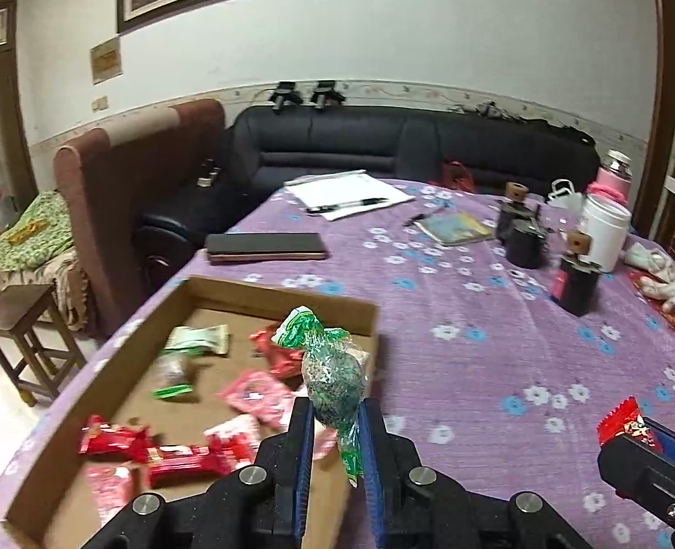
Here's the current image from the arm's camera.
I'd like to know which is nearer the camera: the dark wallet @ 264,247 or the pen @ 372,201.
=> The dark wallet
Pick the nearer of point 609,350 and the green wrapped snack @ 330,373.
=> The green wrapped snack @ 330,373
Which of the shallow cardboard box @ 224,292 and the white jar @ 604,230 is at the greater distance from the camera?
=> The white jar
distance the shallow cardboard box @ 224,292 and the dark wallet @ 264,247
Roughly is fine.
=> Approx. 12 cm
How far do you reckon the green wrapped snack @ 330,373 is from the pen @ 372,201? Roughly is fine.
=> Approx. 54 cm
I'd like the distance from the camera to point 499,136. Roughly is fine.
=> Approx. 135 cm
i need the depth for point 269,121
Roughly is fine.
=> Approx. 152 cm
